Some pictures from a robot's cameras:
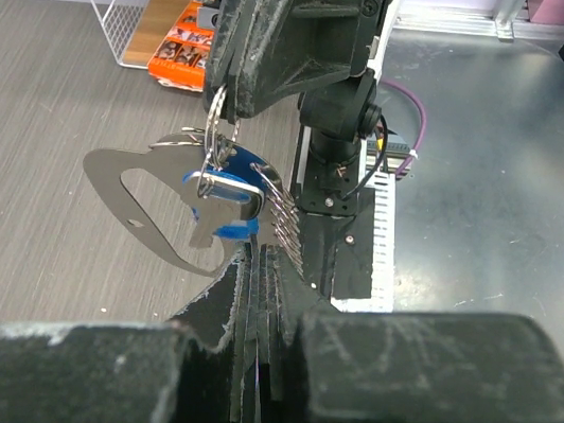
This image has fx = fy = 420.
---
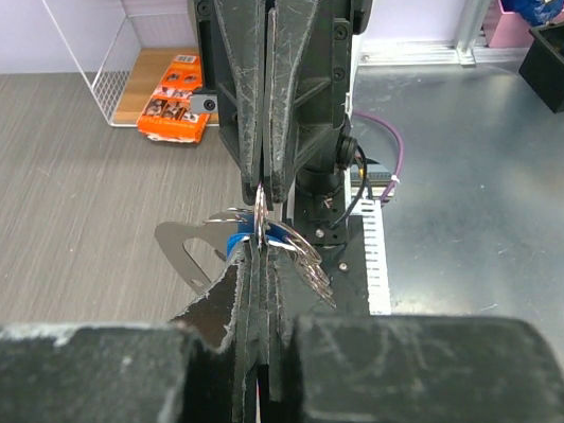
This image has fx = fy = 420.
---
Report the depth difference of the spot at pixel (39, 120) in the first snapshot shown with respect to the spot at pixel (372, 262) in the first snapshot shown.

4.1 inches

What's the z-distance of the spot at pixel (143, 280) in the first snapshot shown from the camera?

19.4 inches

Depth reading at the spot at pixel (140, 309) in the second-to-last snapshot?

18.8 inches

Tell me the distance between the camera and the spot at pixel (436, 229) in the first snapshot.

20.4 inches

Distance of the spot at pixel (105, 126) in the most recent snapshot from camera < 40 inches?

yes

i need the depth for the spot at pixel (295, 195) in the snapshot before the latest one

21.3 inches

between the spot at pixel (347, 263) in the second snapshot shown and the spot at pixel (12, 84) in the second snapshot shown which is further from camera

the spot at pixel (12, 84) in the second snapshot shown

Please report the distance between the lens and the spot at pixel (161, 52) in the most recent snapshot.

30.1 inches

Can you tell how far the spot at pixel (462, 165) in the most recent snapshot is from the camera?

23.5 inches

